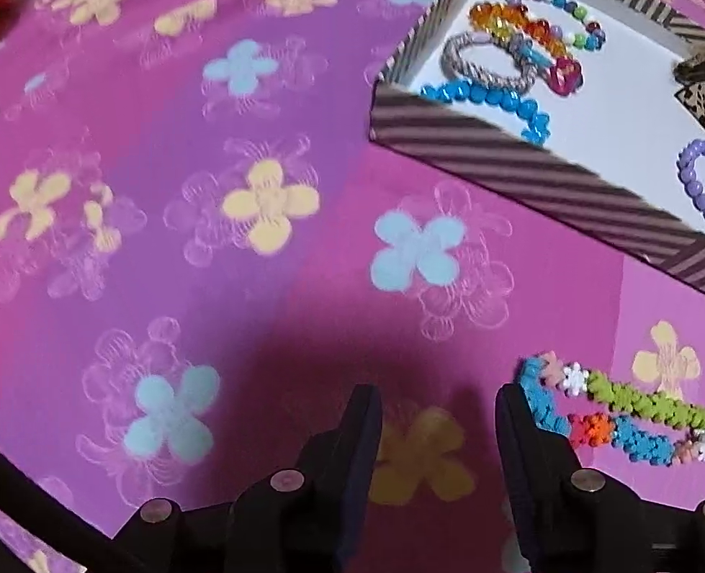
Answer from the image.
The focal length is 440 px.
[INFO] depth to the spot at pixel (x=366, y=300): 163 mm
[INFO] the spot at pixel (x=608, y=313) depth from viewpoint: 165 mm
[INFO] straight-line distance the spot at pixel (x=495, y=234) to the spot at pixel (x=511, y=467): 112 mm
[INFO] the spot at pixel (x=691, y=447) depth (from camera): 134 mm
